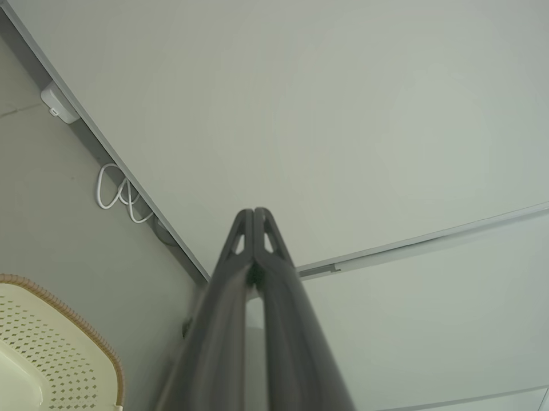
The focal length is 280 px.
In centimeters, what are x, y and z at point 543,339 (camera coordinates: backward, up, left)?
(-114.8, -55.3, -110.6)

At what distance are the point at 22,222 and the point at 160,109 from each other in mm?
363

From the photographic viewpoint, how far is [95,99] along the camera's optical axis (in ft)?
2.016

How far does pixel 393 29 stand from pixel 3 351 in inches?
35.09

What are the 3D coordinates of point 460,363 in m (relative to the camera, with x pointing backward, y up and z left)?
(-1.258, -0.703, -0.823)

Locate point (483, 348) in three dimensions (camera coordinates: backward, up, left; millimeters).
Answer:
(-1187, -601, -876)

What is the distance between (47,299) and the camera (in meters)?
0.366

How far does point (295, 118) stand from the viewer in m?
0.648

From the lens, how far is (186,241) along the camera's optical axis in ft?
2.851

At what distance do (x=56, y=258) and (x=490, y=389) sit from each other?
1.918 meters

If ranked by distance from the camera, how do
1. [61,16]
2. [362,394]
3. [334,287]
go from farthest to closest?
[362,394], [334,287], [61,16]

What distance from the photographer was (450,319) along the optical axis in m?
1.081

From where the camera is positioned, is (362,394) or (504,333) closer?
(504,333)

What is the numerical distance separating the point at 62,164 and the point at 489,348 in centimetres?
165.9

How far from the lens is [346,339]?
1170 mm

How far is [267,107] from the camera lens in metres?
0.633

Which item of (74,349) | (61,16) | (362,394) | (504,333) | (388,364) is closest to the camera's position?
(74,349)

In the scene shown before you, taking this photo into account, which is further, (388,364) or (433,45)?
(388,364)

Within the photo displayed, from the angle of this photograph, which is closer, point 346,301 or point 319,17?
point 319,17

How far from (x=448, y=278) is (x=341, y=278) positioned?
0.352m

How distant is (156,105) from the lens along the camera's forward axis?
0.626 metres

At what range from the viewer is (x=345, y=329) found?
112.9 cm

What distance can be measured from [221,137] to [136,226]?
1.240 feet
